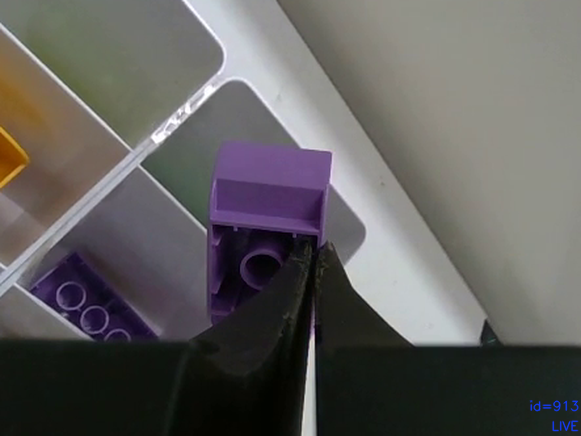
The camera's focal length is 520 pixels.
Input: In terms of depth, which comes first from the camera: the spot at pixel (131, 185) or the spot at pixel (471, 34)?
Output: The spot at pixel (131, 185).
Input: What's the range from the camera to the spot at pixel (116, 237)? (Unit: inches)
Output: 9.0 in.
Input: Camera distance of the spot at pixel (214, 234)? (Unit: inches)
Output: 5.8 in.
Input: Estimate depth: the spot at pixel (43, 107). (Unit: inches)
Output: 7.1 in.
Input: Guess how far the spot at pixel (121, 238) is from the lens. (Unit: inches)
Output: 9.0 in.
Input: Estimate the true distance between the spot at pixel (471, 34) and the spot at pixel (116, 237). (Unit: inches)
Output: 11.5 in.
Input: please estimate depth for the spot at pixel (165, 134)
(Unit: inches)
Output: 7.4 in.
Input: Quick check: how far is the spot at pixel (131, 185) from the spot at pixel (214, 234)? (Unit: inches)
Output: 2.5 in.
